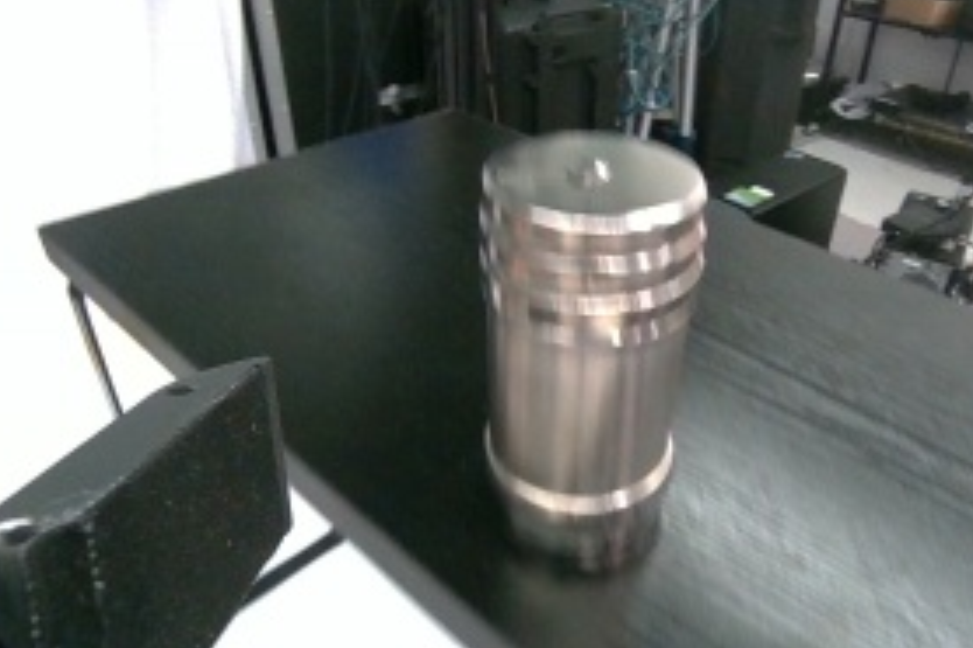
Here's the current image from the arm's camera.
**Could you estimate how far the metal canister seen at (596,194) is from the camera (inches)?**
~5.1 inches

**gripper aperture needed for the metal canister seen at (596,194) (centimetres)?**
~3.6 centimetres

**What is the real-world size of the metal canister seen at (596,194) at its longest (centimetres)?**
~8.8 centimetres

